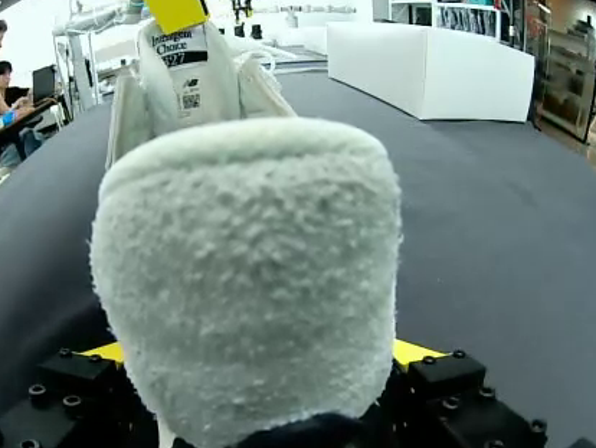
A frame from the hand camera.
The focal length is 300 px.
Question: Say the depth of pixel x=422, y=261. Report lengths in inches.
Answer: Approximately 7 in

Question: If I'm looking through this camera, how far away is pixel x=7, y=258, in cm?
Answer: Approximately 17 cm

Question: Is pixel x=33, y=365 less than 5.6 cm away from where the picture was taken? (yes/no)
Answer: No

